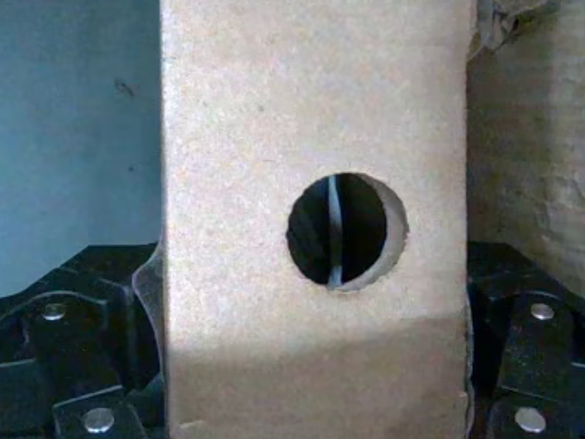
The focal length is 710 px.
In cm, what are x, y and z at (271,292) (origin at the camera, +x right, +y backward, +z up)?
(-0.4, -11.8, -1.2)

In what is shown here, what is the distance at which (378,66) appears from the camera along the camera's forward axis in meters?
0.118

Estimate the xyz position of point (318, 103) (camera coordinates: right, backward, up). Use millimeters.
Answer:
(4, -117, 19)

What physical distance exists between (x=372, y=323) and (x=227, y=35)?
0.054m

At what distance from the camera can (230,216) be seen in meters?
0.116

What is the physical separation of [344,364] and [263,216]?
0.094 feet

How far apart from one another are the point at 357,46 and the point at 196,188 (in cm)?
3.6

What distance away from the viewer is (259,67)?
0.115 meters

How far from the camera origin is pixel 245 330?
11.8cm

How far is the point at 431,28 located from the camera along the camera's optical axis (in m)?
0.120

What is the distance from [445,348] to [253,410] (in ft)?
0.113

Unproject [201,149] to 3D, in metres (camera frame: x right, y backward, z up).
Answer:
(-0.015, -0.114, 0.011)

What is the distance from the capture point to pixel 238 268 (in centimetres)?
11.7

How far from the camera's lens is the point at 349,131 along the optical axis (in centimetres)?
11.8

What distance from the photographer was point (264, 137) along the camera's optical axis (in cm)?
11.6

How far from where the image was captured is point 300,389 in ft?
0.394
